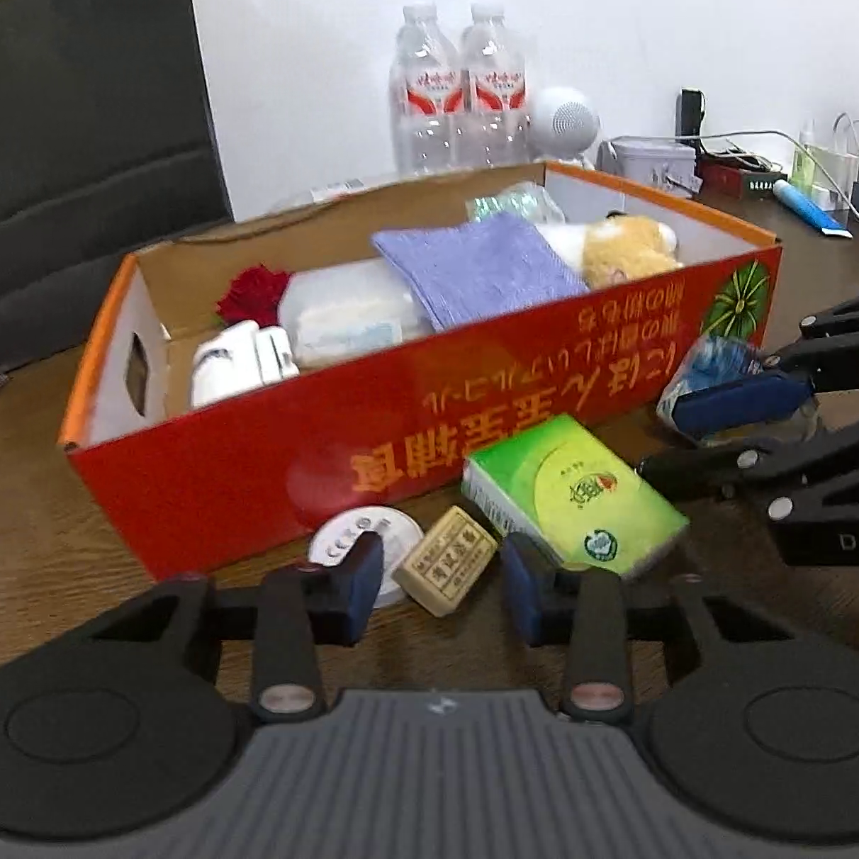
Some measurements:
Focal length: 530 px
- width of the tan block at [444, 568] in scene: 0.022 metres
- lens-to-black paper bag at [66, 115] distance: 0.276 metres
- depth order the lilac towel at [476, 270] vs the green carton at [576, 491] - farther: The lilac towel
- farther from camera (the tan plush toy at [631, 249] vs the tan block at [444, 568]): The tan plush toy
